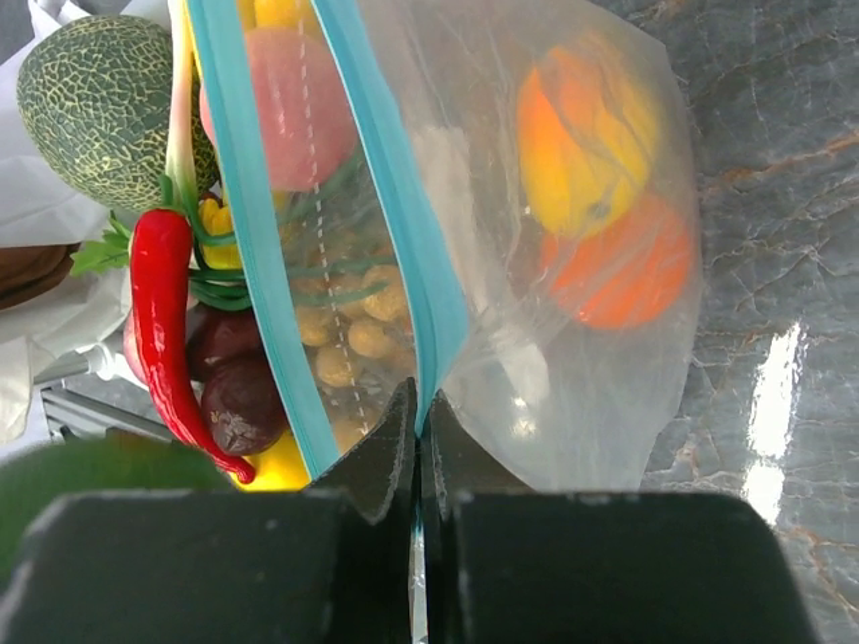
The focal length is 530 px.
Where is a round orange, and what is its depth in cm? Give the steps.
Location: (624, 274)
Edge pixels: (553, 298), (692, 237)
Apparent span = sqrt((692 - 553)^2 + (298 - 237)^2) = 152 px
True span ≈ 8.5 cm
Distance from the camera = focal length * true span / apparent span = 530 * 8.5 / 152 = 29.6 cm
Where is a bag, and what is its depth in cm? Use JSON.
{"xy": [461, 177], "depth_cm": 27.9}
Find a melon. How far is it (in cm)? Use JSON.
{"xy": [97, 81], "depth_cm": 28.5}
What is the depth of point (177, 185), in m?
0.30
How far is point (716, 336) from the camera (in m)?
0.30
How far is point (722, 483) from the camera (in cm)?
31.4
